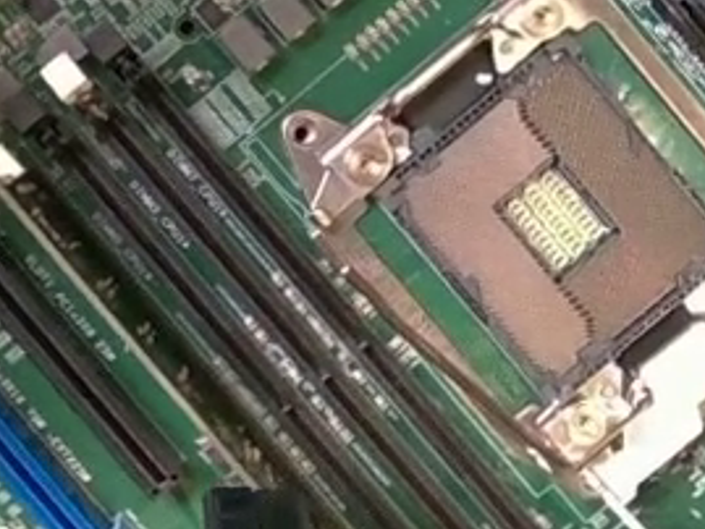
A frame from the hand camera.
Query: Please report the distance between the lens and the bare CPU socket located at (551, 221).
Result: 22.4 cm.
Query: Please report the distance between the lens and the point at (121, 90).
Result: 20.7 cm.
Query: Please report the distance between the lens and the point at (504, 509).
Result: 22.6 cm.
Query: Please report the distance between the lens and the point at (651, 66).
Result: 22.3 cm.
